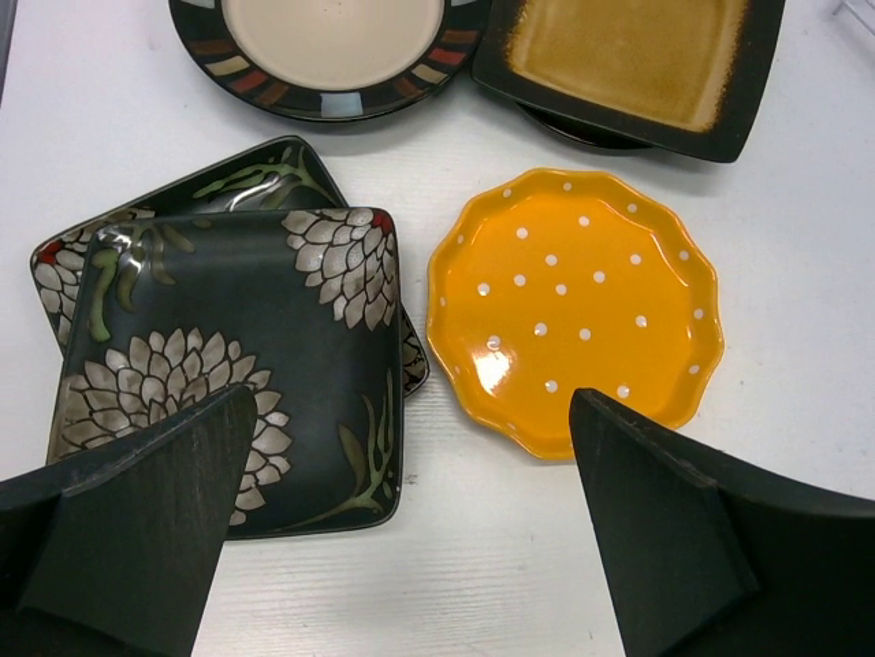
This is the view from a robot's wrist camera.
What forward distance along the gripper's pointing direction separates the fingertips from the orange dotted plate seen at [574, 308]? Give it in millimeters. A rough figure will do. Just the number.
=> 157
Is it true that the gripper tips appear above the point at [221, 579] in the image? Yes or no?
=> Yes.
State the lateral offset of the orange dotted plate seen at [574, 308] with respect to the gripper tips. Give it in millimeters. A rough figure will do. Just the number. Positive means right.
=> +99
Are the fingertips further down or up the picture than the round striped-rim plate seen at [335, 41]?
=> Down.
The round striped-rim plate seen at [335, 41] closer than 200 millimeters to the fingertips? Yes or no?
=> No.
